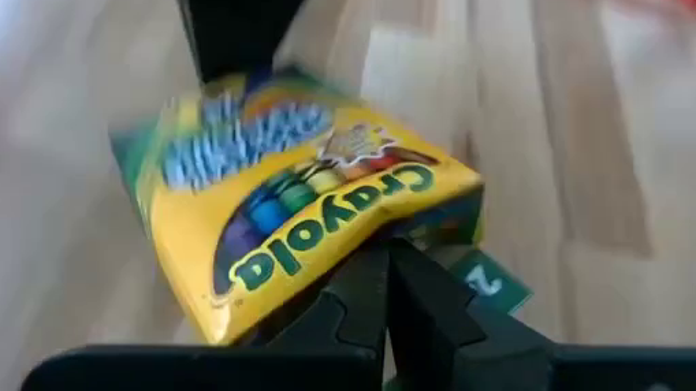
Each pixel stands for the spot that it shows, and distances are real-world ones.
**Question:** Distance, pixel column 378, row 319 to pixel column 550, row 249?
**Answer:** 5.3 inches

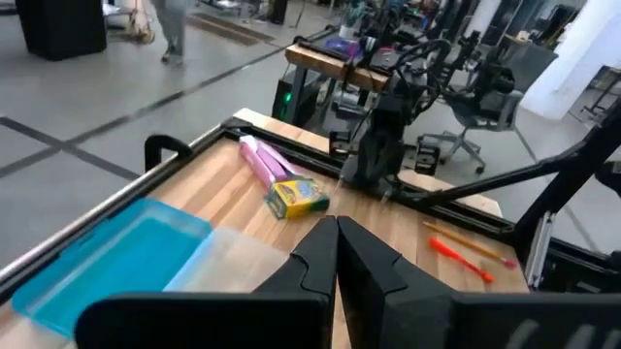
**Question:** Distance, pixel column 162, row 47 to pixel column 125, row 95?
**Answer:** 56.3 inches

